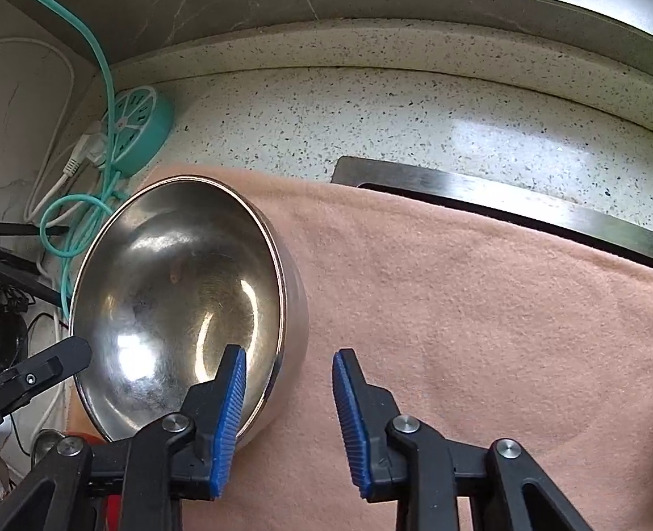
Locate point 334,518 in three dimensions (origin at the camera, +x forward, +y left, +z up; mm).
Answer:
(160, -9, -142)

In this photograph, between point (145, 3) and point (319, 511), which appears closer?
point (319, 511)

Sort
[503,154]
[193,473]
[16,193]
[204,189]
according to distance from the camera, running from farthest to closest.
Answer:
[16,193]
[503,154]
[204,189]
[193,473]

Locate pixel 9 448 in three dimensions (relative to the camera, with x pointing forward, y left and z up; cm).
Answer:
(31.2, 47.5, -28.7)

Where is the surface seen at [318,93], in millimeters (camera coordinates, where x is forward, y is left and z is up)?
(282, 4, 150)

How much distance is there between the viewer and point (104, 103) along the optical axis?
0.393 metres

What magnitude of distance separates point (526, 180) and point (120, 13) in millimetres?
416

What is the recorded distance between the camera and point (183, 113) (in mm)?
335

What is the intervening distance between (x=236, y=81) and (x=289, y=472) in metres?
0.351

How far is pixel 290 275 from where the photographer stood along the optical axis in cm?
14.0

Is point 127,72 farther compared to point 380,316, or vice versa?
point 127,72

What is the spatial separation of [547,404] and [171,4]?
42.6 centimetres

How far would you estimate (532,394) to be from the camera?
150 millimetres

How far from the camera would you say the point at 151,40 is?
303mm

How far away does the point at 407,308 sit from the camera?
0.183 metres

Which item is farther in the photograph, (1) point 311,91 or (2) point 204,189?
(1) point 311,91

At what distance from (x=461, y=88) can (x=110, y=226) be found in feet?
0.895

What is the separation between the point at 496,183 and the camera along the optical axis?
21.5 cm

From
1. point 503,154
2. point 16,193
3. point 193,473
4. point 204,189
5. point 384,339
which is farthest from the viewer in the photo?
point 16,193

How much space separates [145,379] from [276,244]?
0.383 feet

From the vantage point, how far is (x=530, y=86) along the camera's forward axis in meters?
0.218

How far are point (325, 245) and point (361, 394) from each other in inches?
4.90

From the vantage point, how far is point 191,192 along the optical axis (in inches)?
6.59
